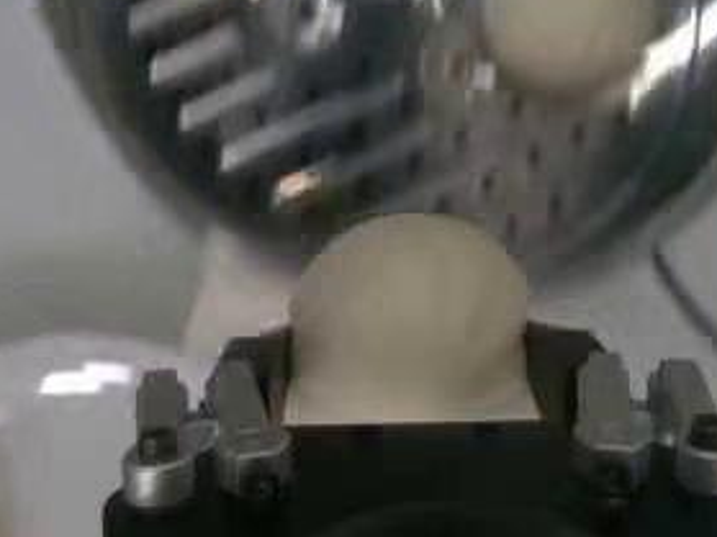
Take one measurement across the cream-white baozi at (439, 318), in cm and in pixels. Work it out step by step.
True size ≈ 6.2 cm
Edge pixels: (291, 318), (525, 318)
Size in the image = 525 - 291 = 234 px
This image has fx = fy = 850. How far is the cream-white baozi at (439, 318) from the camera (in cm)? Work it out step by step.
Distance from the camera = focal length * true size / size in the image = 850 * 6.2 / 234 = 22.5 cm
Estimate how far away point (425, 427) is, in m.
0.166
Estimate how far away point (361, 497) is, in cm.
14.6
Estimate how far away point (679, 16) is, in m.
0.361
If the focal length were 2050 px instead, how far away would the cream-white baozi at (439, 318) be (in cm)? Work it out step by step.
Distance from the camera = focal length * true size / size in the image = 2050 * 6.2 / 234 = 54.3 cm
